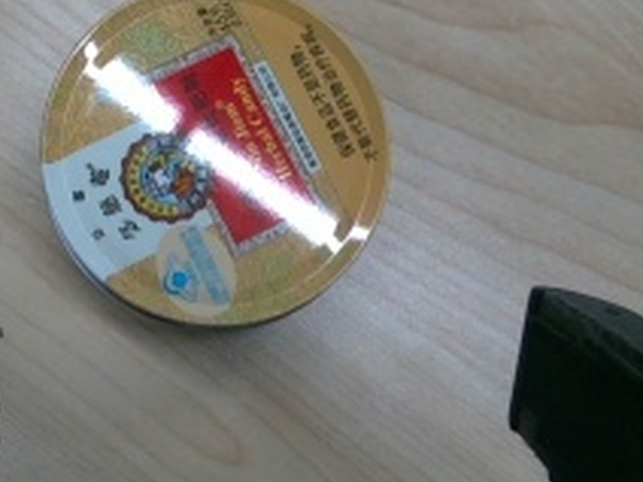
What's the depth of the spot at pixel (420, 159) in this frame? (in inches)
around 6.5 in
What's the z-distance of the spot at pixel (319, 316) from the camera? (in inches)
around 6.1 in
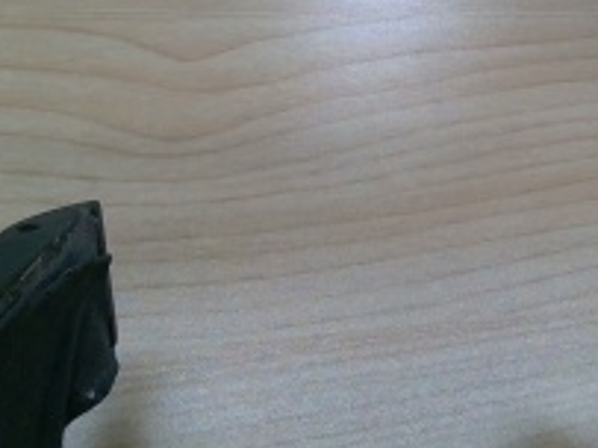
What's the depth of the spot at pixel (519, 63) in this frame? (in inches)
around 6.2 in
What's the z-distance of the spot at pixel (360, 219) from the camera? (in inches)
around 5.0 in
